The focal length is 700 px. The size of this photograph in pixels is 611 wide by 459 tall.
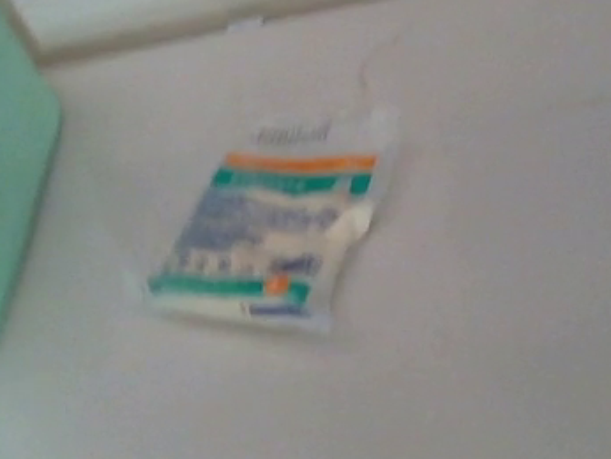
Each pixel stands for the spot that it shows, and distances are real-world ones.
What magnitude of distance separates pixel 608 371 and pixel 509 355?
33mm

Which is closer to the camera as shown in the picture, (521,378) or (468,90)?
(521,378)

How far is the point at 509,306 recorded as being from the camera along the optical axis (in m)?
0.253

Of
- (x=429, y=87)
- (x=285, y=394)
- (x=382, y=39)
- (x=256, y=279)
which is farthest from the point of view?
(x=382, y=39)

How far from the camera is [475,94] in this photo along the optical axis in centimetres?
33.9

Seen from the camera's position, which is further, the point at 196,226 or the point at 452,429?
the point at 196,226

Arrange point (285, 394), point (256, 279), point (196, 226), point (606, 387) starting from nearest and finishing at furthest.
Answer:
point (606, 387), point (285, 394), point (256, 279), point (196, 226)

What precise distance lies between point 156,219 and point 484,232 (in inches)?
6.05

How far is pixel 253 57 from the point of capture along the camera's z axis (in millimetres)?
409

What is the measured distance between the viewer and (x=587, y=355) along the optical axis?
232mm

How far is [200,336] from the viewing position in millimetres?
279

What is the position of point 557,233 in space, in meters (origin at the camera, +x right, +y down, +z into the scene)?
(0.100, 0.002, 0.270)

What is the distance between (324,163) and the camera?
1.055 feet

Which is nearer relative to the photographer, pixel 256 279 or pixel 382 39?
pixel 256 279

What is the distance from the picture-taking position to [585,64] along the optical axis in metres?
0.334

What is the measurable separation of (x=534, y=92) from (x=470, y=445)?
182 millimetres

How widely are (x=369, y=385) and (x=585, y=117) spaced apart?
162 mm

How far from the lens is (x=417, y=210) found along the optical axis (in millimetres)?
296

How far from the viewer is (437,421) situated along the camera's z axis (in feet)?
0.754

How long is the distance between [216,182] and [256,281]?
0.073 metres

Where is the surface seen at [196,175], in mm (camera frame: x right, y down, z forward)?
(-54, -26, 349)

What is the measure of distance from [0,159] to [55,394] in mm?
122

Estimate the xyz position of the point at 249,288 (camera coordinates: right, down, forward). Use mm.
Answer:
(-22, 24, 279)
